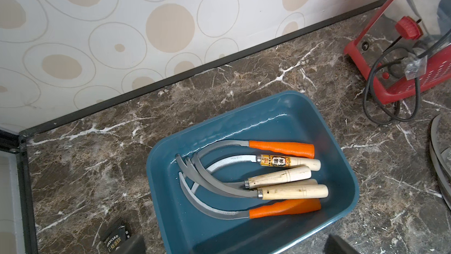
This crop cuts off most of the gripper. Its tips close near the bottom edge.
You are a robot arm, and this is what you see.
Query: So is the sickles left of the fingers, or right of them?
Result: right
Query: Current distance from fingertips to the small dark packet?
Result: roughly 350 mm
Query: how far ahead along the gripper direction is the sickles
Result: roughly 230 mm
